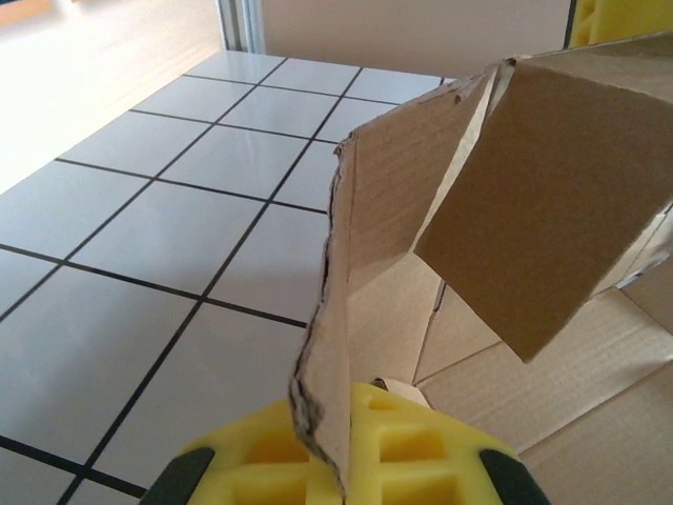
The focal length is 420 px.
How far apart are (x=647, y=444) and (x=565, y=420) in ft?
0.11

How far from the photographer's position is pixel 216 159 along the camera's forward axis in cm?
35.5

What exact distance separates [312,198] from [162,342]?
151mm

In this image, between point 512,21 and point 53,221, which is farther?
point 512,21

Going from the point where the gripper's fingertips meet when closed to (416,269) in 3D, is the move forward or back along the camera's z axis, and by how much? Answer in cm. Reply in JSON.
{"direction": "forward", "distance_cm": 4.5}

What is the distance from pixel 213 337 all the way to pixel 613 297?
0.762 ft

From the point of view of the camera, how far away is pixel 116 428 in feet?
0.62

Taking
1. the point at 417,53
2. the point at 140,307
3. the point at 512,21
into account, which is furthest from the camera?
the point at 417,53

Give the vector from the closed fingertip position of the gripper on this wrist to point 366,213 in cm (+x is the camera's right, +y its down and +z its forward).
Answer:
(0.7, -4.5, 1.2)

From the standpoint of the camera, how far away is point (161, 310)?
236 mm

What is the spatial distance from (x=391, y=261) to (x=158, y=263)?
189mm

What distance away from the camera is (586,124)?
0.291ft

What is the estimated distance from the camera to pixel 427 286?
0.15 meters

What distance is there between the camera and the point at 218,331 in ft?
0.74

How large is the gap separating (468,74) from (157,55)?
14.44 inches

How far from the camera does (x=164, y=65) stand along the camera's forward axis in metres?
0.46

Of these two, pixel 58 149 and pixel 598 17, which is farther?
pixel 58 149

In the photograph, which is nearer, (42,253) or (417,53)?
(42,253)

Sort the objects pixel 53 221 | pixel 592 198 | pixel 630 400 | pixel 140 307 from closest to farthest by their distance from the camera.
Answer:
1. pixel 592 198
2. pixel 630 400
3. pixel 140 307
4. pixel 53 221

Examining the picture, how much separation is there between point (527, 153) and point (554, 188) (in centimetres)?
1.1

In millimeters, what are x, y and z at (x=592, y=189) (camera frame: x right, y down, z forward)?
(57, -14, 91)

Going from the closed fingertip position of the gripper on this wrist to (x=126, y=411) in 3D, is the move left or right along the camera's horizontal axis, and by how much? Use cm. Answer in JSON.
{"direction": "left", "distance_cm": 9.9}

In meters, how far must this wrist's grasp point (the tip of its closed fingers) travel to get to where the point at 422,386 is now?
0.12

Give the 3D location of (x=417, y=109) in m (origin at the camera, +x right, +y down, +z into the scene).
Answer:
(0.019, -0.033, 0.096)

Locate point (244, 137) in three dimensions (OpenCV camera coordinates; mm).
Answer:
(-83, -108, 384)

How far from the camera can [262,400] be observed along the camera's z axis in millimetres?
199

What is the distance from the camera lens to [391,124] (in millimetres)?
94
